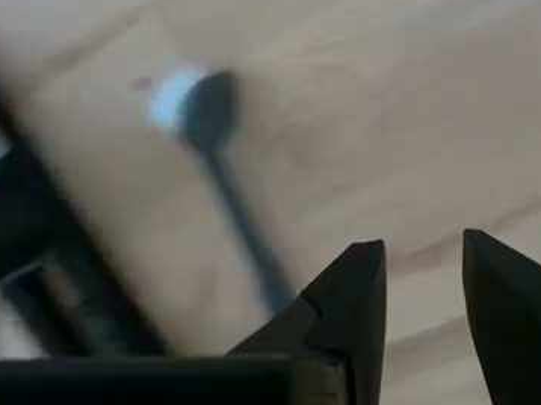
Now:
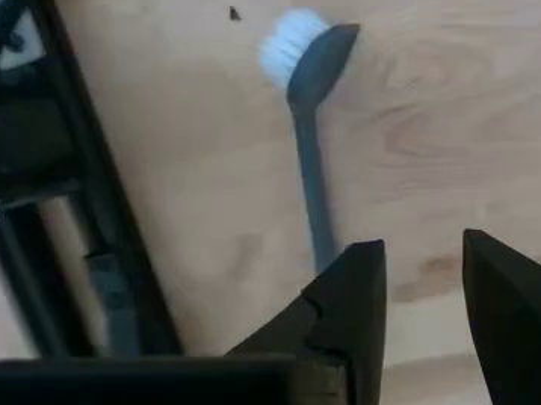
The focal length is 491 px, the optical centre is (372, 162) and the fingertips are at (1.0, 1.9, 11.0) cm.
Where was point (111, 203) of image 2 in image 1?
[87, 262]
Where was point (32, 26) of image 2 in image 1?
out of view
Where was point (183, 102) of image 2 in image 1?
[122, 163]
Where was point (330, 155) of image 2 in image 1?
[248, 182]
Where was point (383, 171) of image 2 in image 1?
[296, 186]
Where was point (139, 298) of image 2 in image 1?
[131, 333]
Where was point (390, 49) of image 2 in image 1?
[270, 78]
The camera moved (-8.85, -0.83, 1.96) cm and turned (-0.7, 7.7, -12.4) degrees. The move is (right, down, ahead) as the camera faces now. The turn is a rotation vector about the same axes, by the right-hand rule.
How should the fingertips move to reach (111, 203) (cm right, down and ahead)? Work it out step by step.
Match in image 1: (87, 262)
Lens distortion: small
Corrected for the turn = (87, 262) rotated by (0.7, -7.7, 12.4) degrees = (-25, 188)
Parallax in x = -25 - 111 = -136 px
Pixels from centre = -25 - 372 = -397 px
Depth = (focal length * move right - pixels from centre * move ahead) / parallax = (491 * (-8.85) - (-397) * 1.96) / (-136) = (-4345.35 - (-778.12)) / (-136) = -3567.23 / (-136) = 26.2 cm
Right of the camera ~ -14.1 cm
Down from the camera ~ 2.2 cm
Offset = (right, down, depth) - fingertips = (-14.1, 2.2, 26.2) - (1.0, 1.9, 11.0) = (-15.1, 0.3, 15.2) cm
Would the fingertips close on that exact spot? no
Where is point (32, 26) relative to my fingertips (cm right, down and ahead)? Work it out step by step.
Match in image 1: out of view, so can't triangulate
Estimated depth ~ 23.6 cm
Right of the camera ~ -16.6 cm
Down from the camera ~ -6.6 cm
Offset = (right, down, depth) - fingertips = (-16.6, -6.6, 23.6) - (1.0, 1.9, 11.0) = (-17.6, -8.5, 12.6) cm
Would the fingertips close on that exact spot? no
